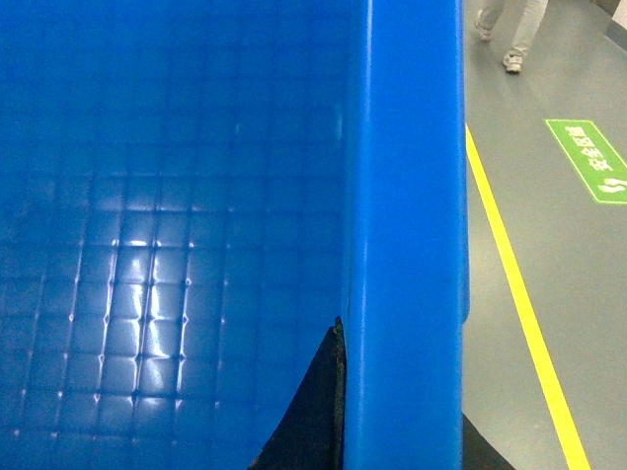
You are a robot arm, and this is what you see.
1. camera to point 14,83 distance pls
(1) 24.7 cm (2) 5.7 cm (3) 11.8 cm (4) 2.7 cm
1
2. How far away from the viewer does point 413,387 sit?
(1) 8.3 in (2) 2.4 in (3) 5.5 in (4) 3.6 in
2
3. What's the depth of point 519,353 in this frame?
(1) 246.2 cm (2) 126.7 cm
2
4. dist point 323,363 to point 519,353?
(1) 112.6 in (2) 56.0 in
2
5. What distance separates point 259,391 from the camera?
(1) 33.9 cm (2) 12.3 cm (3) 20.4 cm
3
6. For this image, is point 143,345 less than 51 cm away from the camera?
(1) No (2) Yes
2
